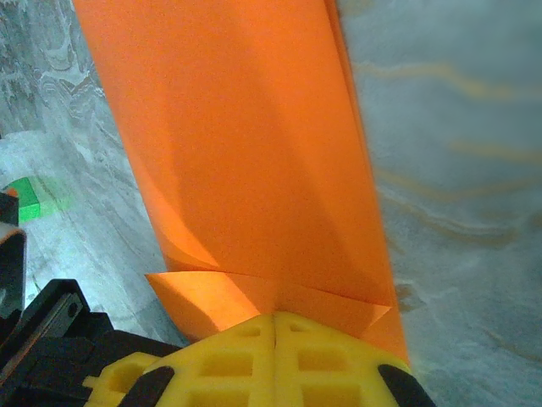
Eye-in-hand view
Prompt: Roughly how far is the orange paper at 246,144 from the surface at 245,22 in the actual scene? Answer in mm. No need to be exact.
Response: 26 millimetres

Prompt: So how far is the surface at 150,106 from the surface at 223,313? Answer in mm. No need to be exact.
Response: 73 millimetres

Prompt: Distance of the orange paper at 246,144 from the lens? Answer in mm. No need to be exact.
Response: 79 millimetres

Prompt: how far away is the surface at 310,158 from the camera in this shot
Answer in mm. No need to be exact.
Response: 68 millimetres

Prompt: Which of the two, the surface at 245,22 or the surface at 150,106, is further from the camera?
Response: the surface at 150,106

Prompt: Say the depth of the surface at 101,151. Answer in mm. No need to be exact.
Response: 156 millimetres

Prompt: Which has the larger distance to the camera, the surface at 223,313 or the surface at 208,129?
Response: the surface at 223,313

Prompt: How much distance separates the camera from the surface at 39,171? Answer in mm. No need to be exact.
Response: 272 millimetres

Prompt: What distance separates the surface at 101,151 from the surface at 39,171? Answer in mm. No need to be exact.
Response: 162 millimetres

